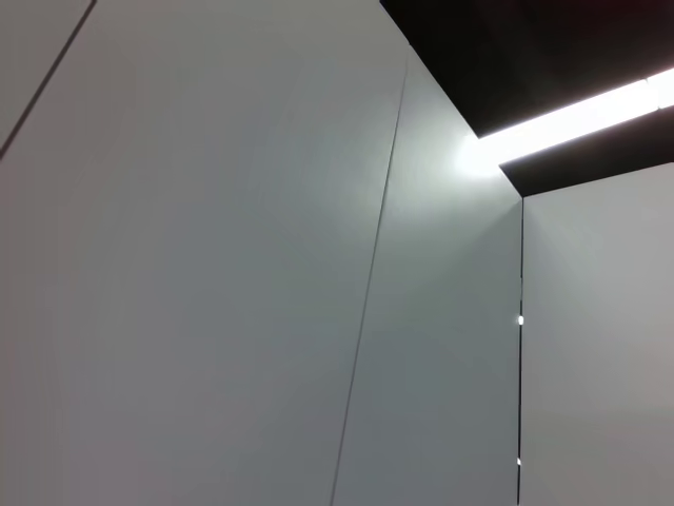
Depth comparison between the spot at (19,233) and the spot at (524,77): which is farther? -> the spot at (524,77)
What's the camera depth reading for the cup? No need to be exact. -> no cup in view
